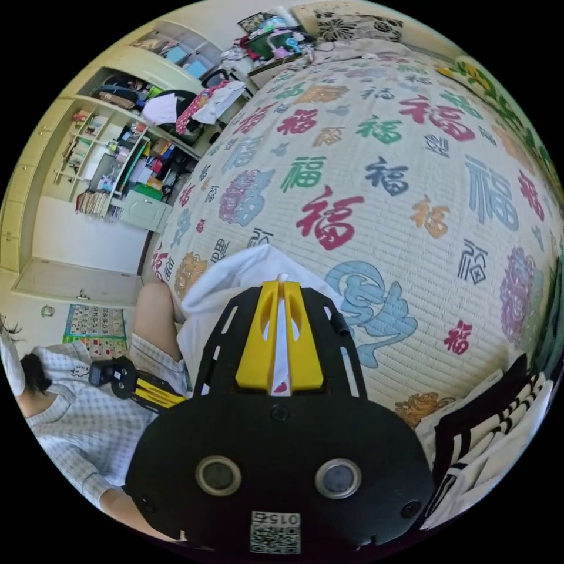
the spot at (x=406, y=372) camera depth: 21.2 centimeters
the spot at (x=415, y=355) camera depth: 20.8 centimeters
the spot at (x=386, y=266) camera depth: 25.1 centimeters
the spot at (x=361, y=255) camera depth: 27.4 centimeters
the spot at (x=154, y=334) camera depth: 53.8 centimeters
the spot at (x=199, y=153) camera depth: 174.3 centimeters
